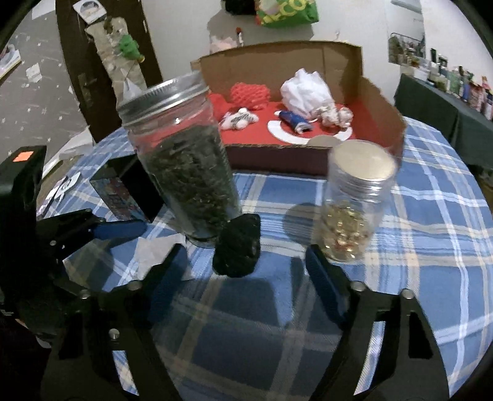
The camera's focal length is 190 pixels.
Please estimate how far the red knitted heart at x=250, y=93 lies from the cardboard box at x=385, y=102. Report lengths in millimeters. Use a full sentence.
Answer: Taking depth into account, the red knitted heart at x=250, y=93 and the cardboard box at x=385, y=102 are 251 mm apart.
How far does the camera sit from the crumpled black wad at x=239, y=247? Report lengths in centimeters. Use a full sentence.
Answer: The crumpled black wad at x=239, y=247 sits 11.2 cm from the camera.
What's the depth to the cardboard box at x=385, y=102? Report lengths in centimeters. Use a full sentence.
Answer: In this image, the depth of the cardboard box at x=385, y=102 is roughly 15.6 cm.
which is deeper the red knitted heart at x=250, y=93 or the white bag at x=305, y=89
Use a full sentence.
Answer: Between the white bag at x=305, y=89 and the red knitted heart at x=250, y=93, the one that lies farther from the camera is the red knitted heart.
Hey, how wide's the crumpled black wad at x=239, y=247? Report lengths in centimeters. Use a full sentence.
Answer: For the crumpled black wad at x=239, y=247, the width is 2.8 cm.
